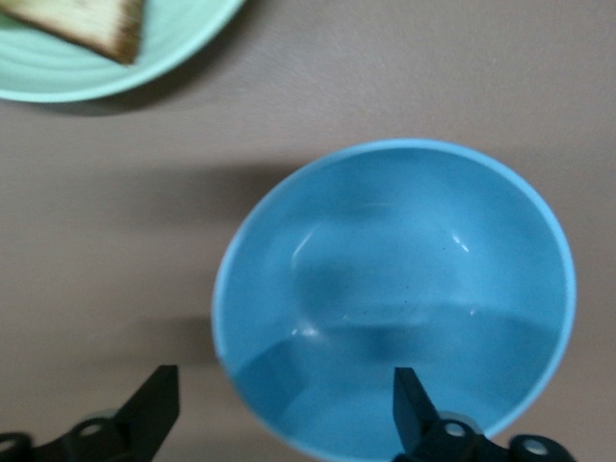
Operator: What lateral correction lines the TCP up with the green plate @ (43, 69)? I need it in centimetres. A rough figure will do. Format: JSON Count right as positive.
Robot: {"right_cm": -10}
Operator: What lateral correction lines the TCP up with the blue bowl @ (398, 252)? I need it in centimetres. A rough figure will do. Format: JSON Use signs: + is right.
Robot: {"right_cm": 5}
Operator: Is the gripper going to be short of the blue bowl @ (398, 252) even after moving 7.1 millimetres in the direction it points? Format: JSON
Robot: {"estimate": true}
